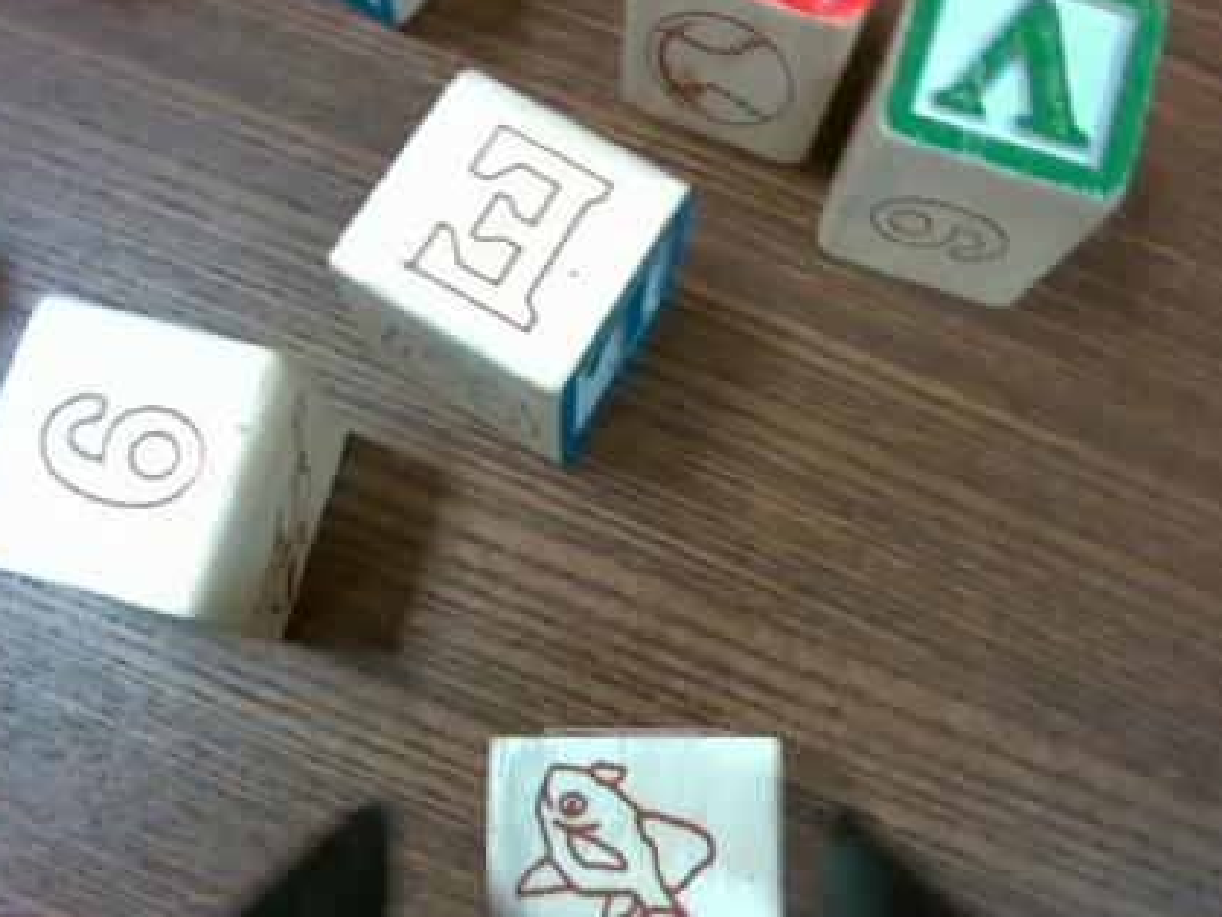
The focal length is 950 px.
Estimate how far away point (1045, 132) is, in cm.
11.2
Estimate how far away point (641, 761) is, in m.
0.096
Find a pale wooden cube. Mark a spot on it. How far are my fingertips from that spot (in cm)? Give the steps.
Where the fingertips would meet: at (602, 854), depth ≈ 9.5 cm
Pale wooden cube: at (993, 149), depth ≈ 11.1 cm
Ahead = object depth - fingertip depth = 11.1 - 9.5 = 1.6 cm
Right of the fingertips ≈ 4.6 cm
Down from the fingertips ≈ -7.7 cm
Total distance = √(ahead² + right² + down²) = √(1.6² + 4.6² + (-7.7)²) = 9.1 cm
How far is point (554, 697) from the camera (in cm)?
12.6
